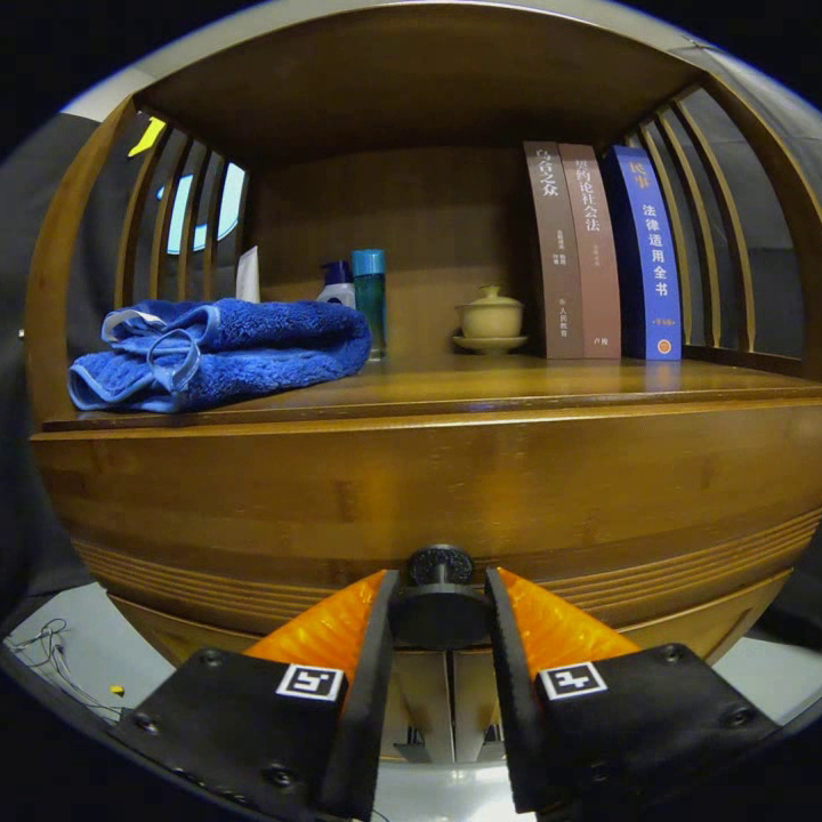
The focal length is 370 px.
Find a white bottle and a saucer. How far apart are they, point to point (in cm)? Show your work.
White bottle: at (337, 284), depth ~ 39.7 cm
Saucer: at (490, 346), depth ~ 38.5 cm
Gap in the image plane ~ 19.7 cm
Depth gap = 39.7 - 38.5 = 1.2 cm
Distance = sqrt(gap in the image plane**2 + depth gap**2) = sqrt(19.7**2 + 1.2**2) = 19.7 cm
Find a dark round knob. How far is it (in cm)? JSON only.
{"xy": [438, 595], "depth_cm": 10.9}
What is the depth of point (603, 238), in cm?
28.5
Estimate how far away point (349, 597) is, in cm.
11.4
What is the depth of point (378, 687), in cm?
6.8
